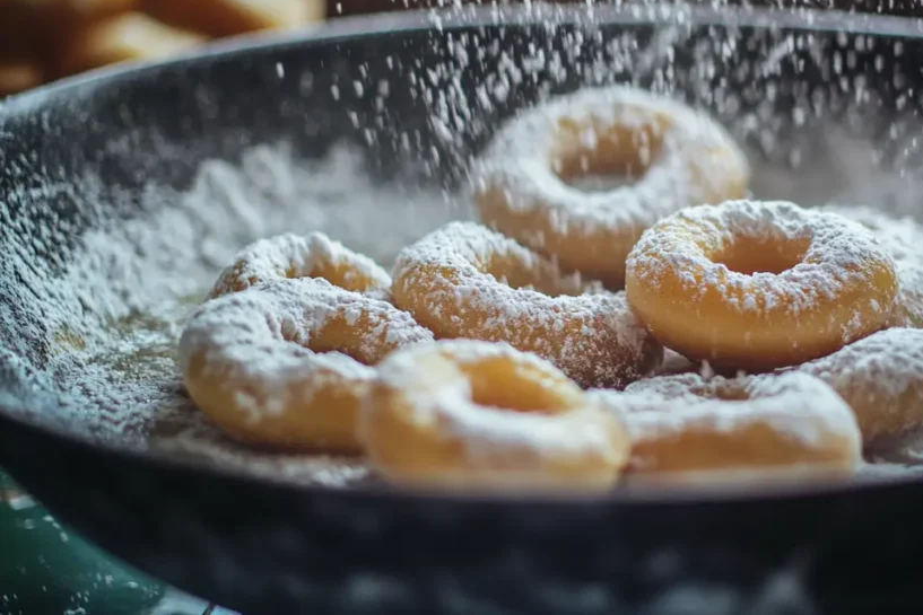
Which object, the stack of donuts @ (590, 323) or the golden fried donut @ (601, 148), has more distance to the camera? the golden fried donut
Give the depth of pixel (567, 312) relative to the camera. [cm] 40.2 cm
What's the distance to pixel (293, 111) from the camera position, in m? 0.523 m
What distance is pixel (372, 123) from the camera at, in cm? 52.8 cm
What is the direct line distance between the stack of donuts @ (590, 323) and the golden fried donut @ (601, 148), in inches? 4.1 in
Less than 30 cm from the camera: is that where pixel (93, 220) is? no
